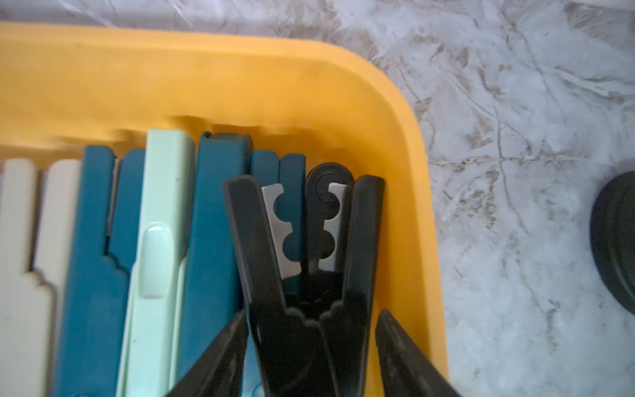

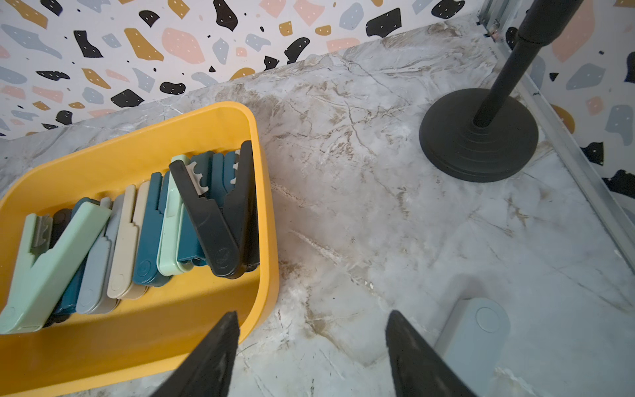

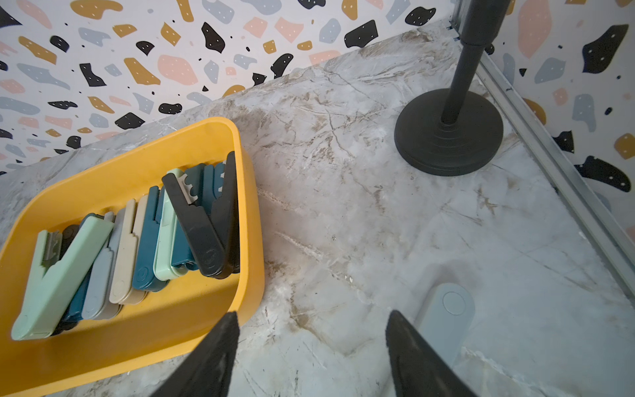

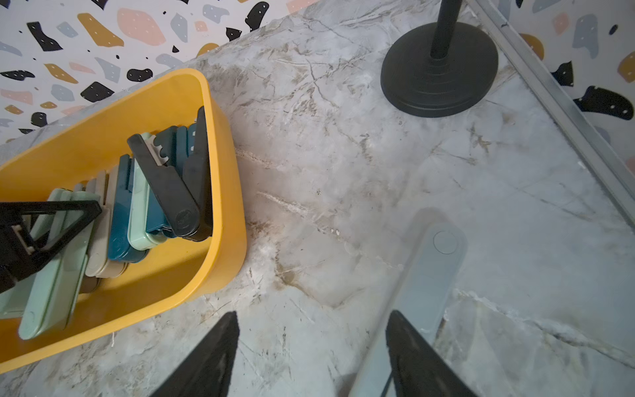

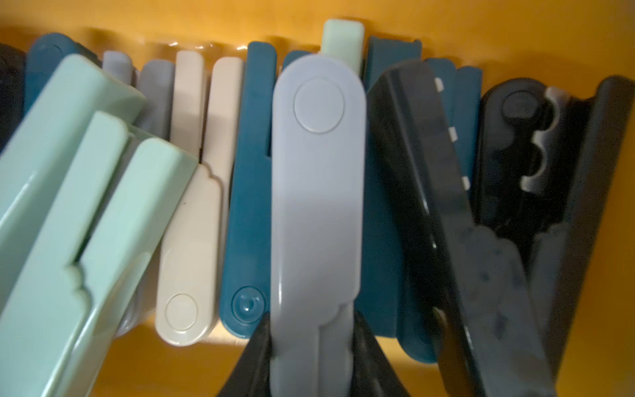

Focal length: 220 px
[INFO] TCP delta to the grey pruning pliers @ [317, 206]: right by 0.1 centimeters, then up by 5.3 centimeters, then forward by 0.1 centimeters
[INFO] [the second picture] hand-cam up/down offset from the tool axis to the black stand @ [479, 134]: up by 3.8 centimeters
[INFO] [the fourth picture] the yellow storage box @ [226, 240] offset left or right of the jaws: left by 7.2 centimeters
